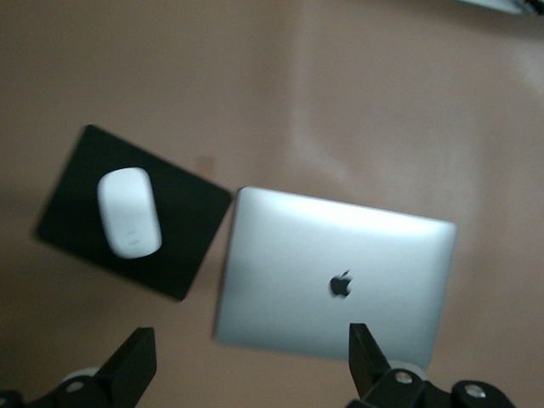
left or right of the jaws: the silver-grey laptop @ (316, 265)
I'd say right.
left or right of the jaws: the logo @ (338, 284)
I'd say right.
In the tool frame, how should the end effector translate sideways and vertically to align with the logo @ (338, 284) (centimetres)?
The gripper should go 9.6 centimetres right and 6.6 centimetres down.
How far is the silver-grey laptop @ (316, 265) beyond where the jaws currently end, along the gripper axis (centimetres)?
Roughly 27.3 centimetres ahead of the tips.
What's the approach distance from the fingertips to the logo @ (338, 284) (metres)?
0.275 metres ahead.
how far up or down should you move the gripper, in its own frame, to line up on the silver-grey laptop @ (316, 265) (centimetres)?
It's 3.9 centimetres down in the gripper's frame.
